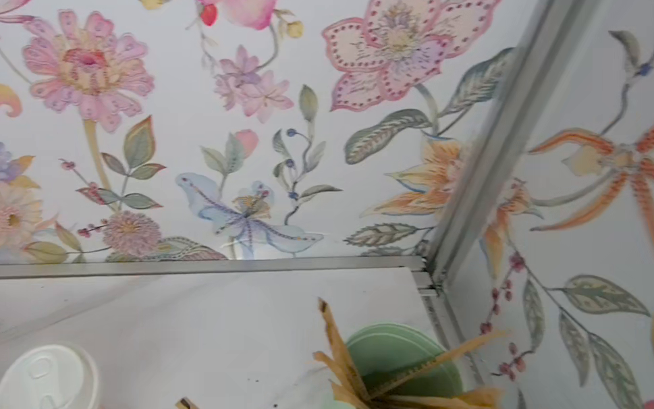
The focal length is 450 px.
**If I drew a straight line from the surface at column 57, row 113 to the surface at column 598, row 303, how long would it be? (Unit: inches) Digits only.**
24.0

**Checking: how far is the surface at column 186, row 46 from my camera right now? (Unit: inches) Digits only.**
19.2

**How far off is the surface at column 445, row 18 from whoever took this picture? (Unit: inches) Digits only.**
21.2

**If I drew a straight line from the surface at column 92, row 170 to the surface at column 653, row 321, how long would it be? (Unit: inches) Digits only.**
23.6

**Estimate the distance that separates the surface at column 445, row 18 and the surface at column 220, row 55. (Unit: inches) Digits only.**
9.4

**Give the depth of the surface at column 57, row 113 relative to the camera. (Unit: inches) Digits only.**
19.6

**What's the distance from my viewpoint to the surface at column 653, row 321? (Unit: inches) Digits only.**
18.9

